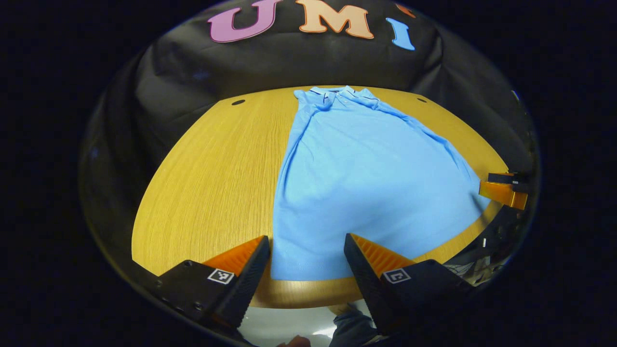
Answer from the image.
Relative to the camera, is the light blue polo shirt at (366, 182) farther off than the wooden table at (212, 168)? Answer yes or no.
no
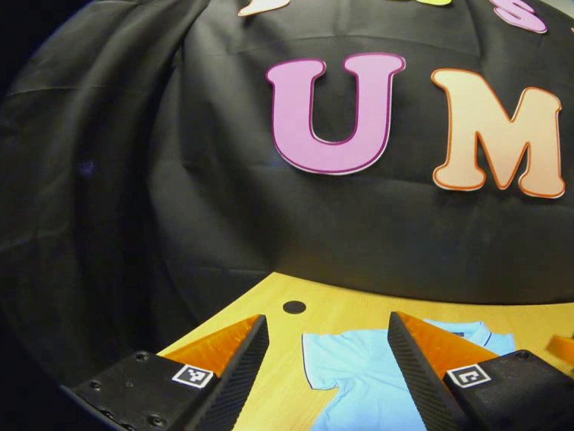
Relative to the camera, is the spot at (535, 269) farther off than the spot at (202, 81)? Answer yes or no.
no
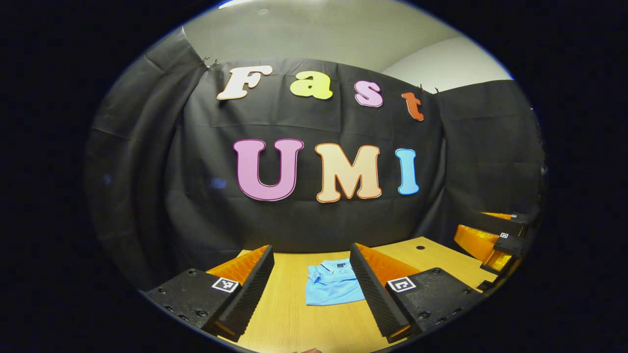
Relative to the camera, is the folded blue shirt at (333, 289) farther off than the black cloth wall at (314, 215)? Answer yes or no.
no
